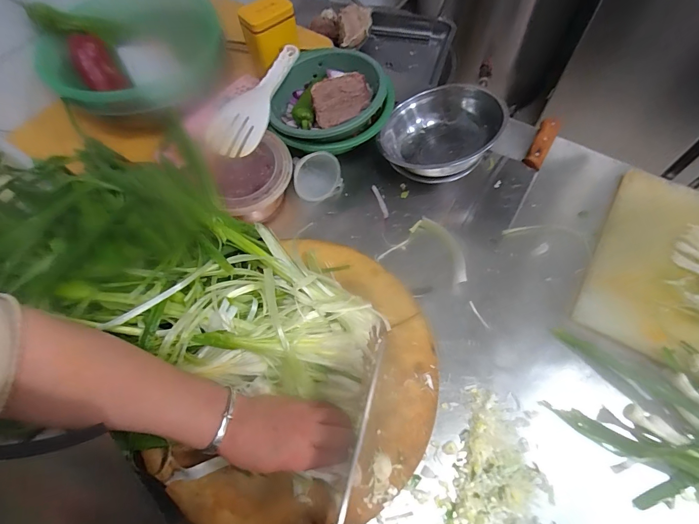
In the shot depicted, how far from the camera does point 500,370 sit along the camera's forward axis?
1.676ft

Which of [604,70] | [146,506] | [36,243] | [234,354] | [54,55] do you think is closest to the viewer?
[146,506]

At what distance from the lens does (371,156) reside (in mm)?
673

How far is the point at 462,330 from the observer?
21.23 inches

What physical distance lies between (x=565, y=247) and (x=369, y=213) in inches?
12.44

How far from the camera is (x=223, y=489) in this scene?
15.93 inches

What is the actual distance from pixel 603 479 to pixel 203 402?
0.476 m

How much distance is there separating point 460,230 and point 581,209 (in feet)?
0.661

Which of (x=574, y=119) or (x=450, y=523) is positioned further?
(x=574, y=119)

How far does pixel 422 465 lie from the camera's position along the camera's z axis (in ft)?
1.514

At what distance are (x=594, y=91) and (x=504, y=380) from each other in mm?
1683

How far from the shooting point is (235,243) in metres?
0.486

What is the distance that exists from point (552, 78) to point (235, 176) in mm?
1562

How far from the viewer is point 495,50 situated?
1.474 meters

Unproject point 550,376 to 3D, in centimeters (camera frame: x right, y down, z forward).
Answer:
(27.1, 15.4, 50.3)

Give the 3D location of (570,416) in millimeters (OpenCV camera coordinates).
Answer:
(280, 196, 474)

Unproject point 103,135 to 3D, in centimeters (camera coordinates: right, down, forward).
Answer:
(-45.0, -23.1, 68.4)

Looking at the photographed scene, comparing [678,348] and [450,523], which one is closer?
[450,523]

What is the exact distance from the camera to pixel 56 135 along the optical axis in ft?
2.518

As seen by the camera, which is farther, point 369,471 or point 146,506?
point 369,471

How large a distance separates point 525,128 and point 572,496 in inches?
23.16

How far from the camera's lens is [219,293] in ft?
1.411

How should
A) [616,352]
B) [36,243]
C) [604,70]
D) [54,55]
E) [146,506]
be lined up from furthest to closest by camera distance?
[604,70], [54,55], [616,352], [36,243], [146,506]
